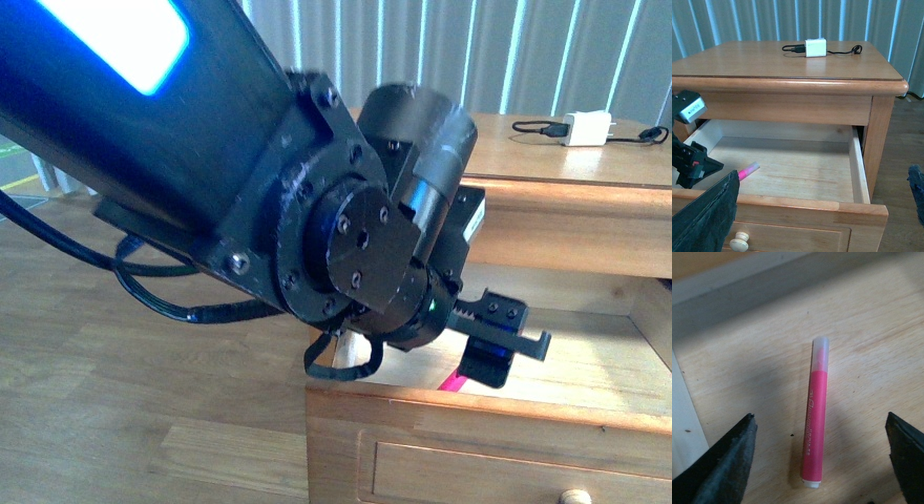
1. what is the distance from camera to point (918, 45) minus the distance to point (818, 57)
Answer in millimeters. A rough figure will do. Number only.
882
2. what is the distance from camera to point (920, 29) minus the distance to point (859, 79)
Answer in millimeters. A rough figure will do. Number only.
931
3. what is the distance from camera to the drawer @ (858, 167) minus the distance to point (863, 242)
Answer in millimeters. A rough figure will do. Number only.
87
4. what is the distance from camera to point (813, 34) minus the distance to point (744, 205)
Answer in millimeters. A rough figure will do. Number only.
1178
5. How far is it from point (863, 242) over to the drawer @ (858, 167), in millimeters? A rough figure will do. Number only.
119
6. How much is the distance from point (818, 57) to point (744, 205), in millimeters? A rough figure will do. Number only.
362
